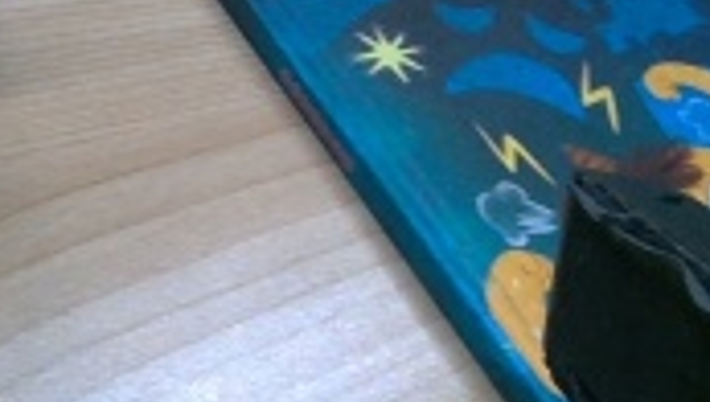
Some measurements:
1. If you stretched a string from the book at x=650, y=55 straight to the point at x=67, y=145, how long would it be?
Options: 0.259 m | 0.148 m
0.148 m
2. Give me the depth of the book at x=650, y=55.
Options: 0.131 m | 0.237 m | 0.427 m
0.237 m
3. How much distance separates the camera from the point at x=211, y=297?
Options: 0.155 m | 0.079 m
0.155 m
